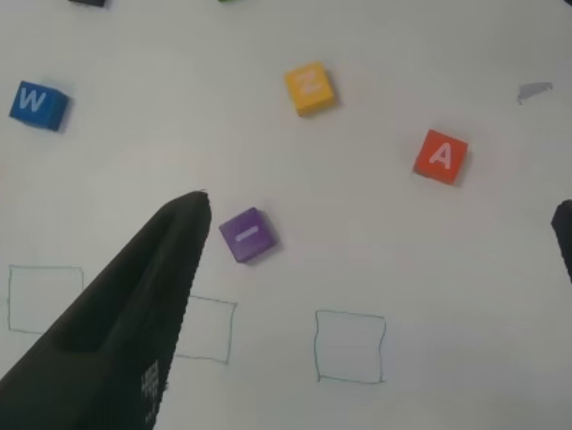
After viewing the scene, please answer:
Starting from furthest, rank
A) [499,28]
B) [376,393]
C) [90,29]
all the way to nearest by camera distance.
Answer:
1. [90,29]
2. [499,28]
3. [376,393]

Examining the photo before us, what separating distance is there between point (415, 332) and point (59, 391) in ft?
0.939

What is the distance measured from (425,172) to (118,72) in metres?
0.250

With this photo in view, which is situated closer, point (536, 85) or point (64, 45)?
point (536, 85)

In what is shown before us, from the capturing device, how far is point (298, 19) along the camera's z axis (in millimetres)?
371

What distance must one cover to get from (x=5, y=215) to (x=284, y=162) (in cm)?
21.9

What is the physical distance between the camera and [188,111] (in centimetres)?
37.4

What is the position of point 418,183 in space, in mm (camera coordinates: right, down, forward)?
(99, -23, 338)

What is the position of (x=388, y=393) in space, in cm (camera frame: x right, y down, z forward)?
(7.3, 12.6, 32.1)

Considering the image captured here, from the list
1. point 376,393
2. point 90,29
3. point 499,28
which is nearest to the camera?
point 376,393

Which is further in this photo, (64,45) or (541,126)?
(64,45)

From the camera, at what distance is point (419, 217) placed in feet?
1.098

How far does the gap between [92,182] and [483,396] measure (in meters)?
0.329

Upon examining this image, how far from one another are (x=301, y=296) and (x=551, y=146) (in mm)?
215

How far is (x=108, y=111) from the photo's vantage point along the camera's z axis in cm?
38.5

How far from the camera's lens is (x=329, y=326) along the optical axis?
334mm

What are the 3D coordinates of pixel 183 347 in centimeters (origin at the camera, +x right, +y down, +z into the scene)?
(-7.3, 9.6, 34.9)

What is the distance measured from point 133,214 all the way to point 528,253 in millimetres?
294

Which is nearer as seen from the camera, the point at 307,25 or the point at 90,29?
the point at 307,25

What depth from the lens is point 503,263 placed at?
32.0 cm

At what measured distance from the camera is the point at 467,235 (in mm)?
327

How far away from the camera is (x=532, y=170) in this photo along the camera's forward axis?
32.6 cm

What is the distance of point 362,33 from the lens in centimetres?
36.1
